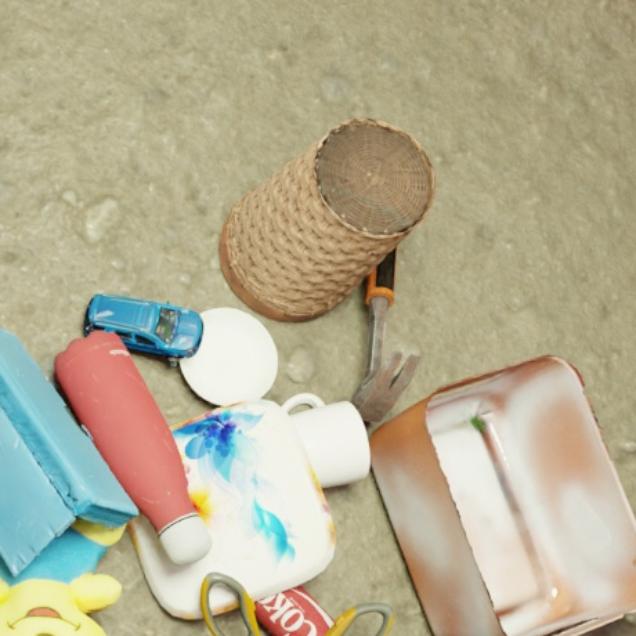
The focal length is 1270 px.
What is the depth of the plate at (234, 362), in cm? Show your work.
Edges: (178, 361), (278, 361)
Actual size across the view ≈ 10.1 cm
Size in the image = 278 - 178 = 100 px
Distance from the camera = focal length * actual size / size in the image = 1270 * 10.1 / 100 = 128.3 cm
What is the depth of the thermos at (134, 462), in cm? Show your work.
Edges: (79, 337), (199, 560)
Actual size across the view ≈ 23.7 cm
Size in the image = sqrt((199 - 79)^2 + (560 - 337)^2) = 253 px
Distance from the camera = focal length * actual size / size in the image = 1270 * 23.7 / 253 = 119.0 cm
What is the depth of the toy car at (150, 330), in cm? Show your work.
Edges: (85, 316), (202, 336)
Actual size across the view ≈ 11.7 cm
Size in the image = sqrt((202 - 85)^2 + (336 - 316)^2) = 119 px
Distance from the camera = focal length * actual size / size in the image = 1270 * 11.7 / 119 = 124.9 cm
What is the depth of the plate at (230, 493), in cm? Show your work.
Edges: (135, 548), (316, 479)
Actual size across the view ≈ 18.5 cm
Size in the image = sqrt((316 - 135)^2 + (548 - 479)^2) = 194 px
Distance from the camera = focal length * actual size / size in the image = 1270 * 18.5 / 194 = 121.1 cm
